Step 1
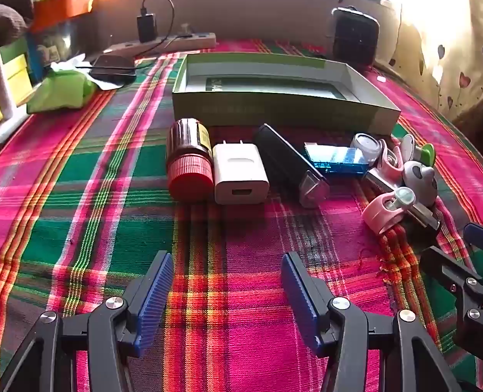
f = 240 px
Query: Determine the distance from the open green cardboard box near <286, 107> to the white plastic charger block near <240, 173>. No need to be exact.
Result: About 0.10 m.
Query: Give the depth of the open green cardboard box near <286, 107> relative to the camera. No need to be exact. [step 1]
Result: Estimated at 0.20 m.
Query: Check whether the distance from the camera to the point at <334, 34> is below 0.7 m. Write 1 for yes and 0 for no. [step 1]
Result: 1
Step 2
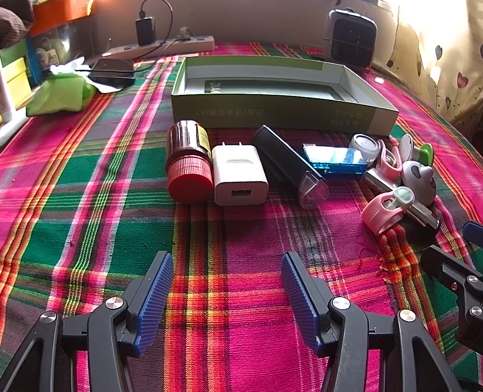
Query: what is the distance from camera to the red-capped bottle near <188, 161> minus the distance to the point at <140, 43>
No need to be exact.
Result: That's about -0.28 m.
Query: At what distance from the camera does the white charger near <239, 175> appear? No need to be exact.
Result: That's 0.14 m.
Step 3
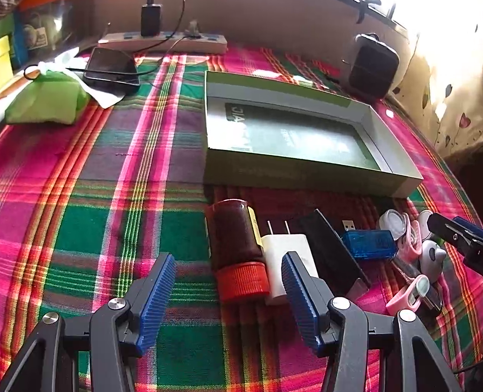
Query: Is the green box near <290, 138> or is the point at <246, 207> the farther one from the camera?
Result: The farther one is the green box near <290, 138>.
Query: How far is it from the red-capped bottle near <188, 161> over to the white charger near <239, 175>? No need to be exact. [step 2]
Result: About 0.03 m, straight-line.
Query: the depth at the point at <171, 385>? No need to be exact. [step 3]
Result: I'd say 0.09 m.
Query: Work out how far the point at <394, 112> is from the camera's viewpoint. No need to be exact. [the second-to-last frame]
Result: Somewhere near 0.21 m.
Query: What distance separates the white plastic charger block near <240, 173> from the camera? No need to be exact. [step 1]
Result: 0.14 m or so.
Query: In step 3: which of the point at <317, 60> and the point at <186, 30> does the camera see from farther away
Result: The point at <317, 60> is more distant.
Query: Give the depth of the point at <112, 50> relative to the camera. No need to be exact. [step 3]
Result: 0.30 m, roughly.
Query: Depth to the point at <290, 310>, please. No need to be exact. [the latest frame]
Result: It's 0.13 m away.
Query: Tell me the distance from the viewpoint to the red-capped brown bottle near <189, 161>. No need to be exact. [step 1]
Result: The camera is 0.13 m from the red-capped brown bottle near <189, 161>.
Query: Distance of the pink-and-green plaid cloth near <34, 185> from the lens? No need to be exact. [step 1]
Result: Maybe 0.15 m.
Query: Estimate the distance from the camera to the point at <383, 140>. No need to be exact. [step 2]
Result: The depth is 0.23 m.
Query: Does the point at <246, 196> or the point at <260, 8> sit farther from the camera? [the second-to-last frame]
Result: the point at <260, 8>
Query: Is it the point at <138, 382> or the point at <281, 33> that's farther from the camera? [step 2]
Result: The point at <281, 33> is farther.
